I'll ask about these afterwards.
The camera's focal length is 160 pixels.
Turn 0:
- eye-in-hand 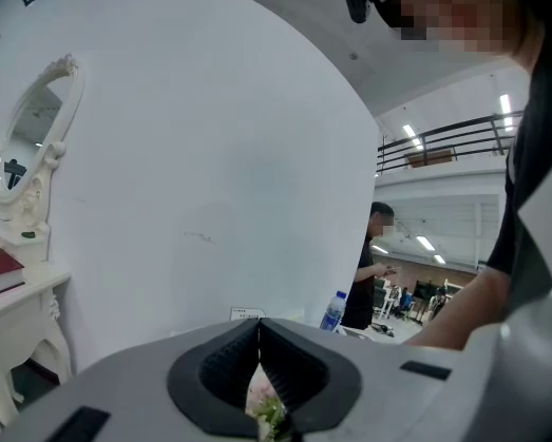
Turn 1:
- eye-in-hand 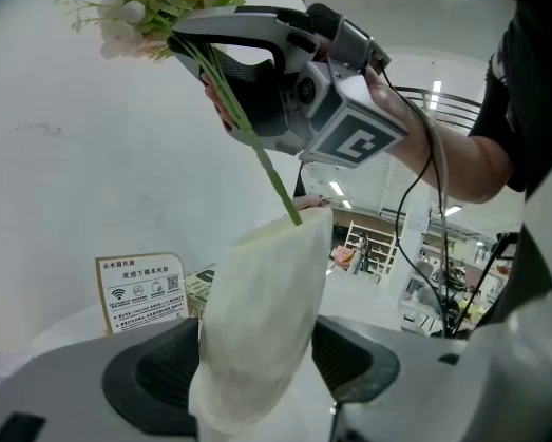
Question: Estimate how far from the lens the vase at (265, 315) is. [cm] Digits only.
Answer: 7.1

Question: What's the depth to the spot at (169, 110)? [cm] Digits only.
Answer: 25.0

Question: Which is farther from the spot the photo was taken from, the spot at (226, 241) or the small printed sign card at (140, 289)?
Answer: spot at (226, 241)

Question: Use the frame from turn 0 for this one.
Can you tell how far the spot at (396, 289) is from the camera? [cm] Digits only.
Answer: 431.5

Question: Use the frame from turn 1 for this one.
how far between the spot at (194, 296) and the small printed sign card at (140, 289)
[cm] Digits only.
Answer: 10.2

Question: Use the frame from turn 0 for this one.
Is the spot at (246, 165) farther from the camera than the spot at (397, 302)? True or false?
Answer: false

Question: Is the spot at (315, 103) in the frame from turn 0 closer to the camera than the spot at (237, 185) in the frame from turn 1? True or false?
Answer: false

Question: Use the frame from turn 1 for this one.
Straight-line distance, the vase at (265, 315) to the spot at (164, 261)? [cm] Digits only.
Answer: 18.6

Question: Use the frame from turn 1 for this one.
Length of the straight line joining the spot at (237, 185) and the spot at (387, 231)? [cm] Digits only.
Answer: 531.6

